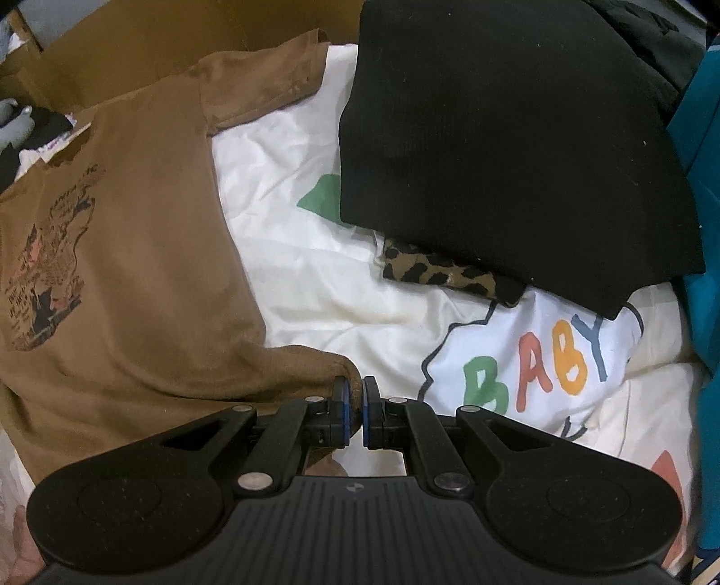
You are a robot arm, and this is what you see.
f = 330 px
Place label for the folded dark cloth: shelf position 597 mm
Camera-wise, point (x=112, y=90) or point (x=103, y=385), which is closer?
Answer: point (x=103, y=385)
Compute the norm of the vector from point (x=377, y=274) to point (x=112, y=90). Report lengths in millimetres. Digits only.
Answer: 755
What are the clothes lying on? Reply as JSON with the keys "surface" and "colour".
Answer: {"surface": "printed fabric sheet", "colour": "white"}
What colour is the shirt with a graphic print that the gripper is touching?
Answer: Brown
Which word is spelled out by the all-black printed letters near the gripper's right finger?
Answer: The letters spell "BABY", but they are in several colours rather than all black.
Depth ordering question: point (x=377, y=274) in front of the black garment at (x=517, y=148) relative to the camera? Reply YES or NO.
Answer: NO
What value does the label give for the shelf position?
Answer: The label gives a shelf position of 597 mm.
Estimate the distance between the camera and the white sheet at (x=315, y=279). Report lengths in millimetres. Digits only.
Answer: 230
